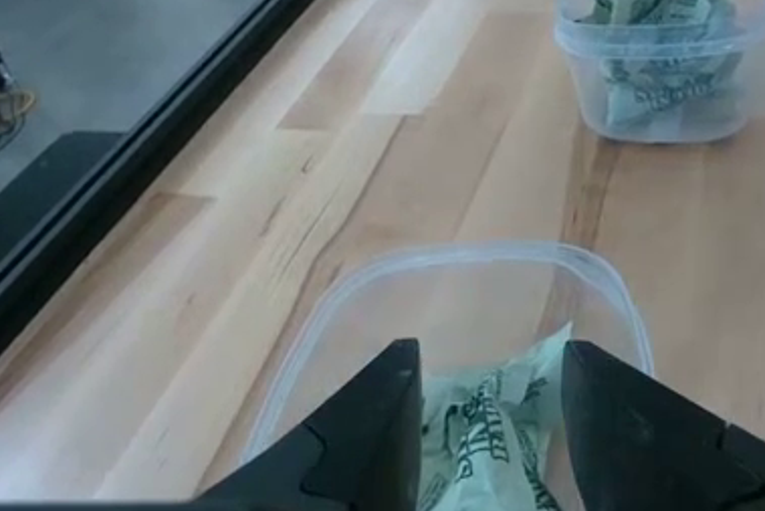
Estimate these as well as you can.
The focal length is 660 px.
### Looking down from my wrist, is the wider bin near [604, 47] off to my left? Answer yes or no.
No

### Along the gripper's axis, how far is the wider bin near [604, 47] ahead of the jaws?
Estimated 6.0 inches.

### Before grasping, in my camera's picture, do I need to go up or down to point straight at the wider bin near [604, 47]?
Shift up, then it points at the wider bin near [604, 47].

